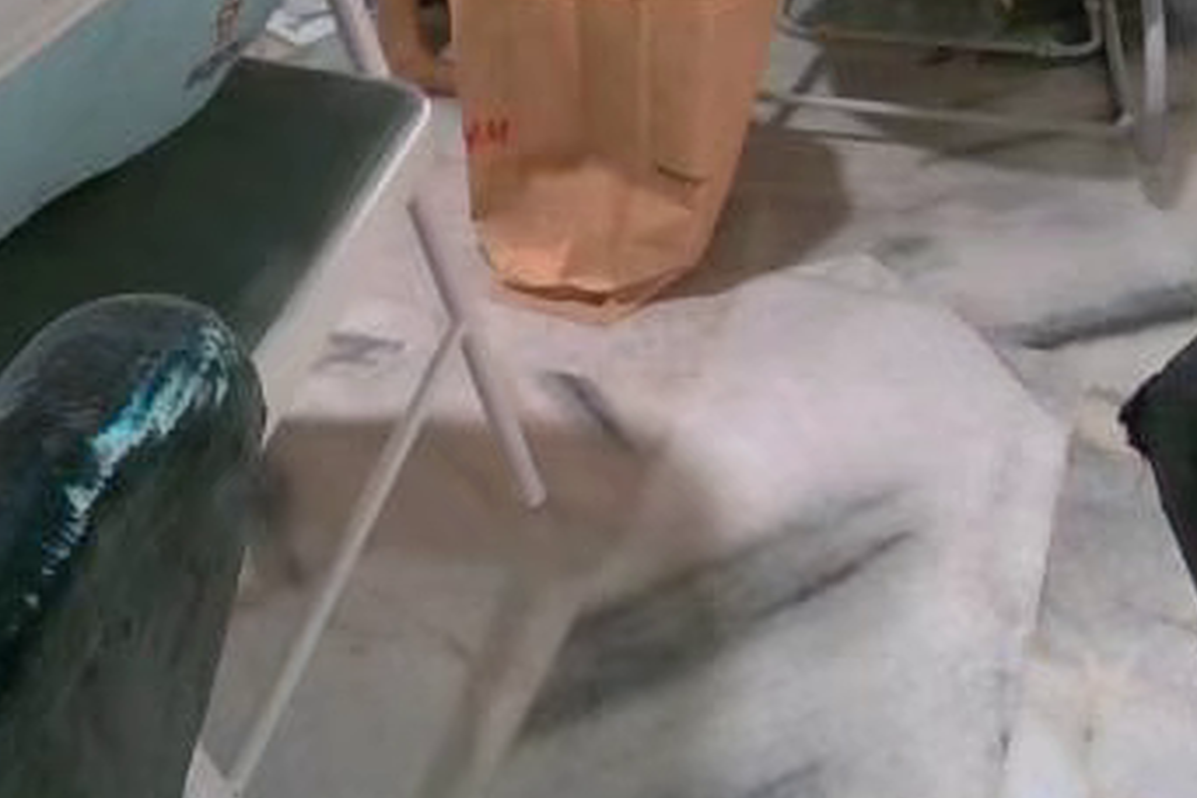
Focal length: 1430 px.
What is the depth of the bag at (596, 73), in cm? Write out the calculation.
True size: about 27.1 cm
Endpoints: (452, 39), (755, 111)
Size in the image = sqrt((755 - 452)^2 + (111 - 39)^2) = 311 px
Distance from the camera = focal length * true size / size in the image = 1430 * 27.1 / 311 = 124.6 cm
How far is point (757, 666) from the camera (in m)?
1.031
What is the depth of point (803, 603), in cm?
107.5
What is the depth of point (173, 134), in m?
0.826
